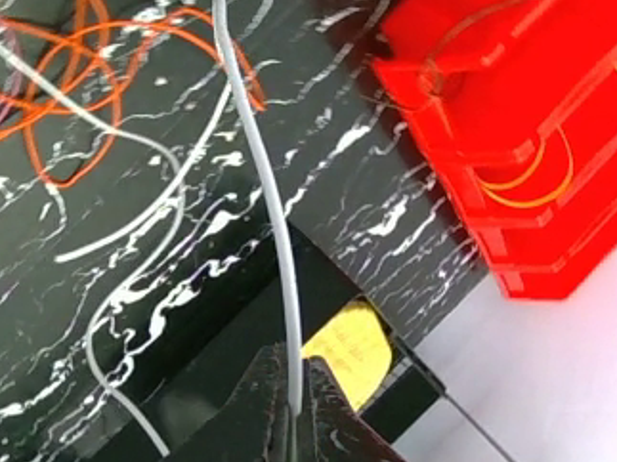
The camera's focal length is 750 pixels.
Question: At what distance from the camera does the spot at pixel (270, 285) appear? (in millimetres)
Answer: ~514 mm

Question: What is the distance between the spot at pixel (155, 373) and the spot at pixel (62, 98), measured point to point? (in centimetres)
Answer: ~25.2 cm

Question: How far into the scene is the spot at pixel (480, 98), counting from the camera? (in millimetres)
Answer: ~526 mm

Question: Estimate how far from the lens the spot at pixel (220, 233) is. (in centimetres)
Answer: ~48.7 cm

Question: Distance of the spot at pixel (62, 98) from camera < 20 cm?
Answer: No

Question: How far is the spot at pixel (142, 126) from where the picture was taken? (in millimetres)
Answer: ~391 mm

